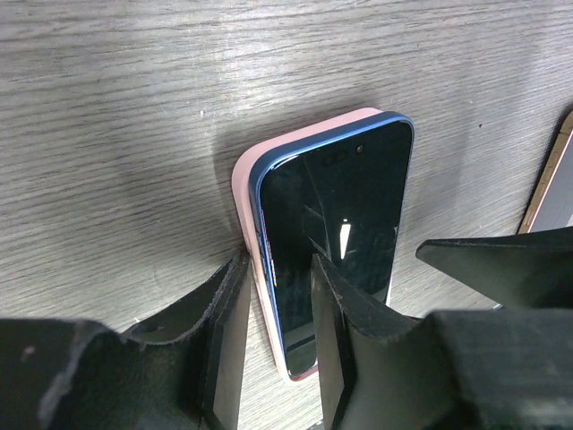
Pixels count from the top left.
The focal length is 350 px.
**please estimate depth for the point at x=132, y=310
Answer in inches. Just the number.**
5.3

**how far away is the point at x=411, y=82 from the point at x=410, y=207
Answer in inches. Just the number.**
2.8

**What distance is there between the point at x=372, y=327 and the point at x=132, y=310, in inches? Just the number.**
4.0

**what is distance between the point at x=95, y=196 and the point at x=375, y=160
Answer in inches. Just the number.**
3.9

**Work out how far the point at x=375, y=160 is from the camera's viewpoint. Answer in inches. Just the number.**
5.4

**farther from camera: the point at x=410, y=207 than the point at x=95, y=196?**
Yes

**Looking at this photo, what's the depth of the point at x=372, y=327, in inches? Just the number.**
2.8

